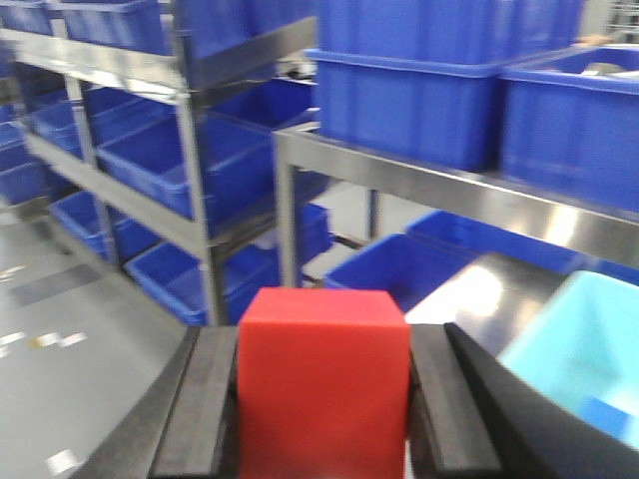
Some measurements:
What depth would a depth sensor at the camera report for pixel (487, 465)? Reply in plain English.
About 7.3 centimeters from the camera.
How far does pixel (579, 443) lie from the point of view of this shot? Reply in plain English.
Roughly 6.6 centimeters from the viewpoint.
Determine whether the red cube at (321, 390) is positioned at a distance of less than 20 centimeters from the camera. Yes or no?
Yes.
